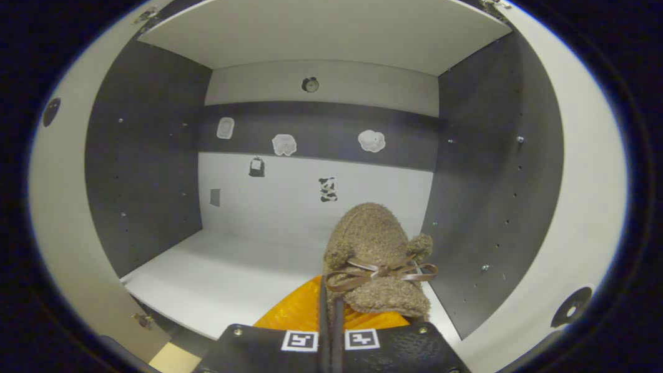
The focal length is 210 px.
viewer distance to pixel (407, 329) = 6.0 cm
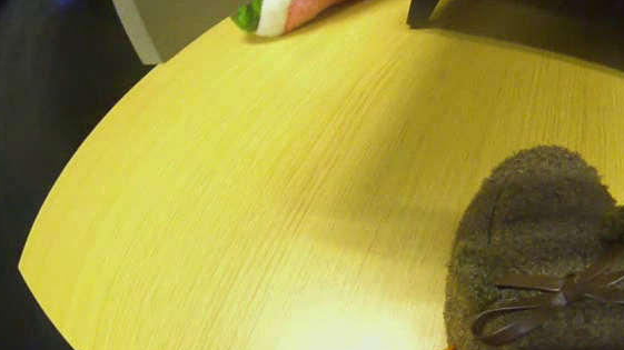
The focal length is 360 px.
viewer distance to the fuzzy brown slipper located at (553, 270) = 9.8 cm
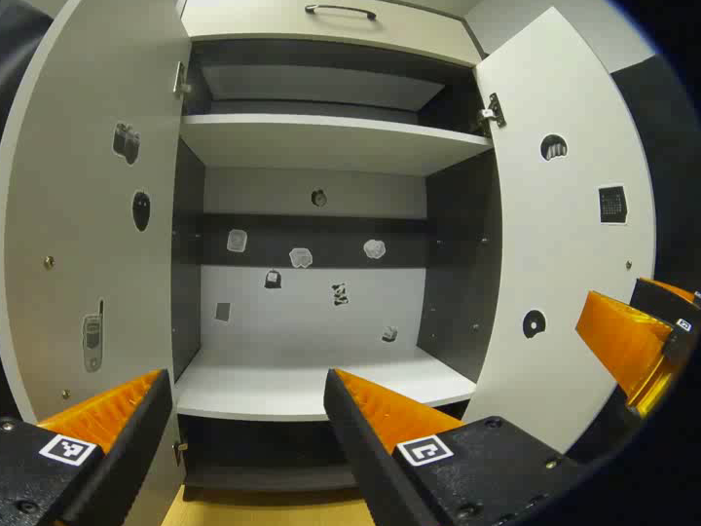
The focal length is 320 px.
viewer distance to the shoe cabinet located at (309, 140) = 42.6 cm
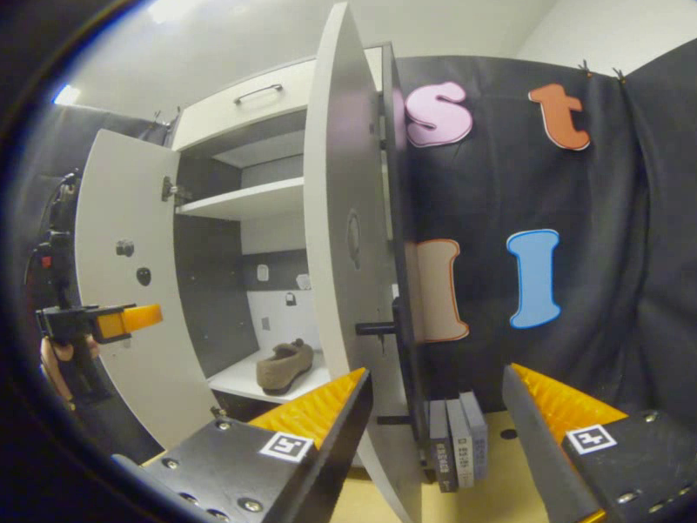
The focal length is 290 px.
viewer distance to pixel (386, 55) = 38.4 cm
